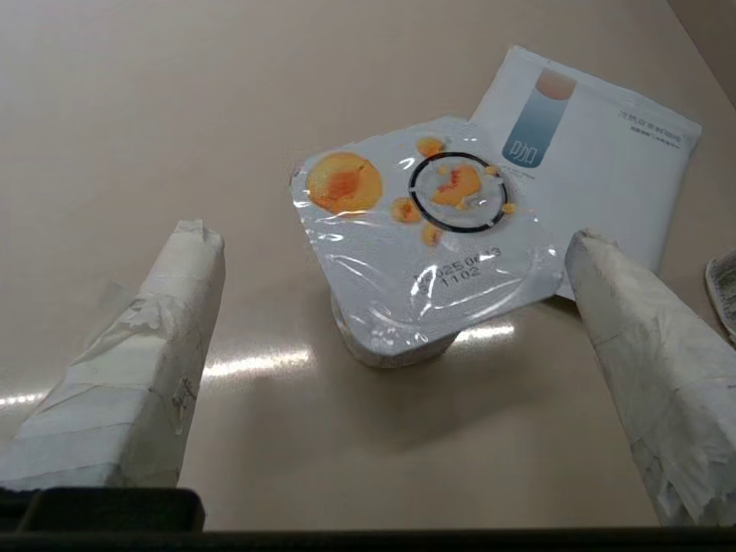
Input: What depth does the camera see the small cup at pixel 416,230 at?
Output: Approximately 13.7 centimeters
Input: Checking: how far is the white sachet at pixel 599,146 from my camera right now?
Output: Approximately 22.4 centimeters
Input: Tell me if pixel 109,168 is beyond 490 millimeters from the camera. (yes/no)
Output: No
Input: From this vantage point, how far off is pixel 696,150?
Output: Approximately 23.6 centimeters
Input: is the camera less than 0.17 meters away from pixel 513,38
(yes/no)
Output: No
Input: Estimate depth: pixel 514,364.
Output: Approximately 18.5 centimeters
